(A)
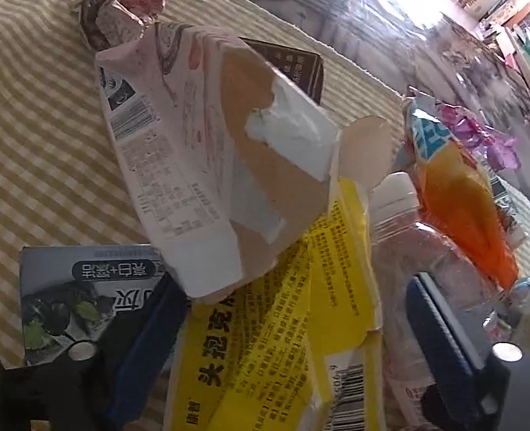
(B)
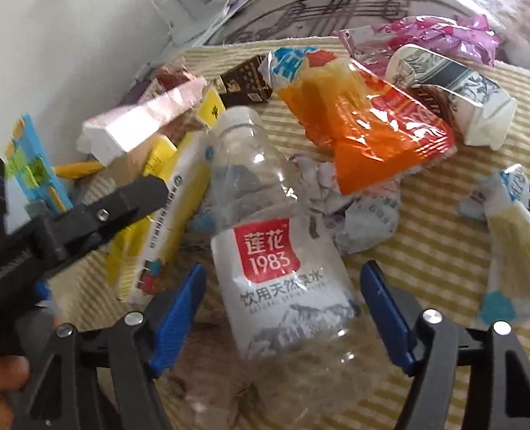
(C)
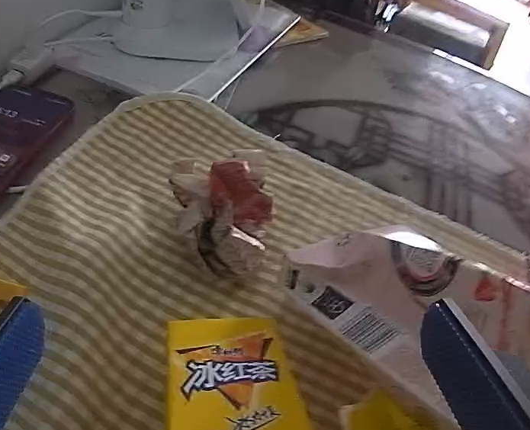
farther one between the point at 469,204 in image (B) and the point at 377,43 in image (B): The point at 377,43 in image (B)
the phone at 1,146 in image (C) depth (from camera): 31.9 cm
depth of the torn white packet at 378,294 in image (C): 21.0 cm
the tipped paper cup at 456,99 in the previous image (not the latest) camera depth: 10.5 cm
